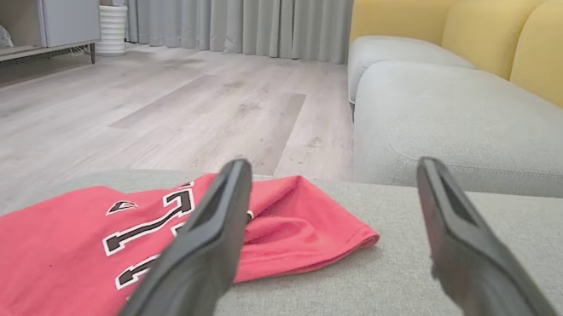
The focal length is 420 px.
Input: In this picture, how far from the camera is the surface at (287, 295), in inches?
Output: roughly 11.6 inches
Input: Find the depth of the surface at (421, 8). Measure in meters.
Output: roughly 2.729 meters
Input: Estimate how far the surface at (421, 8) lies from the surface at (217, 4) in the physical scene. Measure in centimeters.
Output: roughly 184.1 centimeters
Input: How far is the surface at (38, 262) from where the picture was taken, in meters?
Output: roughly 0.270 meters
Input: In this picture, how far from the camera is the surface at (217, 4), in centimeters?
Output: roughly 372.0 centimeters
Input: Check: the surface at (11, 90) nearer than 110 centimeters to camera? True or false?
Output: false
